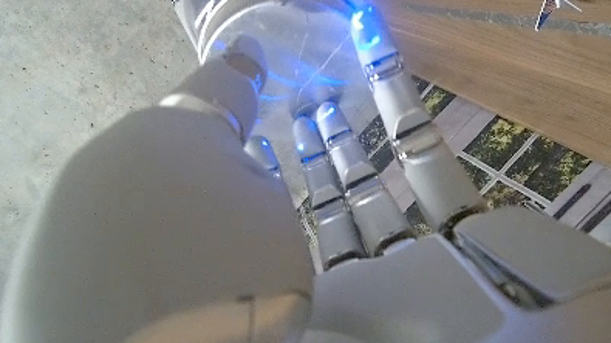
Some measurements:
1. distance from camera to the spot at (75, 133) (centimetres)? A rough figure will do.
The spot at (75, 133) sits about 91 centimetres away.
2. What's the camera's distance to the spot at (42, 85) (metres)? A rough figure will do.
0.85 metres, roughly.
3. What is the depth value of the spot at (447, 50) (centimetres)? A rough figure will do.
Roughly 70 centimetres from the viewpoint.
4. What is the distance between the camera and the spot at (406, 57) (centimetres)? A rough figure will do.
Approximately 97 centimetres.
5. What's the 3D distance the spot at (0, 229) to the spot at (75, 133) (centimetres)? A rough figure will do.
Approximately 31 centimetres.
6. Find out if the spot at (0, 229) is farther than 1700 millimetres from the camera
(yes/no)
No.
